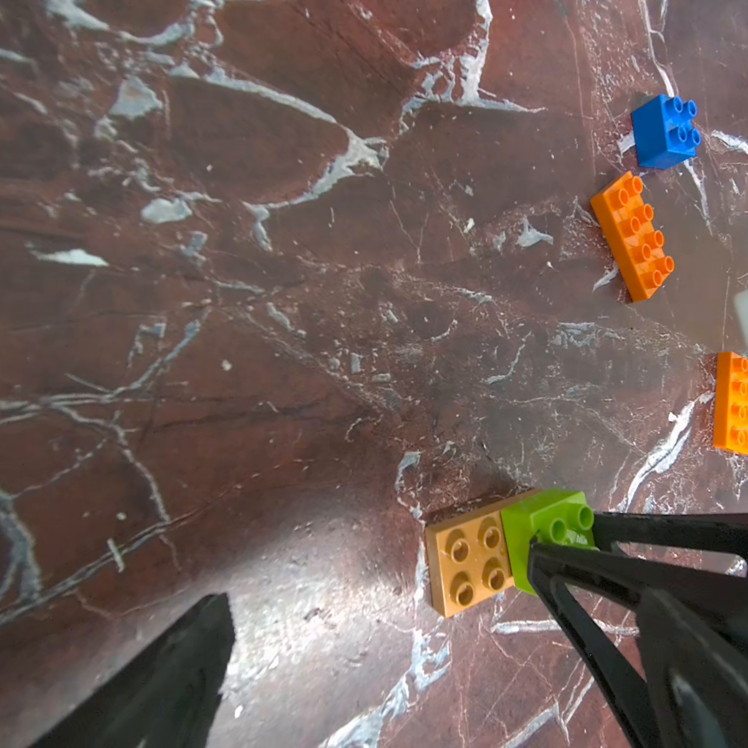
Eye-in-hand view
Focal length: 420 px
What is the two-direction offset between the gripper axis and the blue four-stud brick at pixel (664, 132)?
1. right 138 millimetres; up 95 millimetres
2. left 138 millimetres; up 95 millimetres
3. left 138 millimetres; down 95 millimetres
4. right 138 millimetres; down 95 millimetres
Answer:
1
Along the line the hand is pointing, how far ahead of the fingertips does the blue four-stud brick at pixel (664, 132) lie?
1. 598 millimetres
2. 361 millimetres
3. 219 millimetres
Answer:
3
